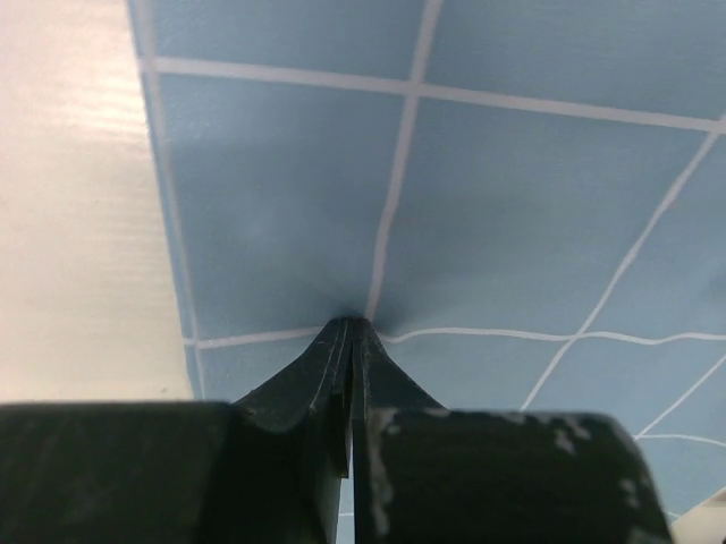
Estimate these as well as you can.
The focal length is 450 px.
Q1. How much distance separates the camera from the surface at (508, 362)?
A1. 172 millimetres

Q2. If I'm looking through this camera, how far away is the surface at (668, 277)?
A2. 150 millimetres

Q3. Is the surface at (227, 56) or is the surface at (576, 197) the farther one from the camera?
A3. The surface at (576, 197)

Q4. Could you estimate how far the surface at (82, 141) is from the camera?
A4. 104 millimetres

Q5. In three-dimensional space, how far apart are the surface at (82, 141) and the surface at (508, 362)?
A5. 153 millimetres

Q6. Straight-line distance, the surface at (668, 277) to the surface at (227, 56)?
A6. 151 millimetres

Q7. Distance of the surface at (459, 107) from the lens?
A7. 108 millimetres

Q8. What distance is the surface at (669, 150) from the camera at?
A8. 120 millimetres

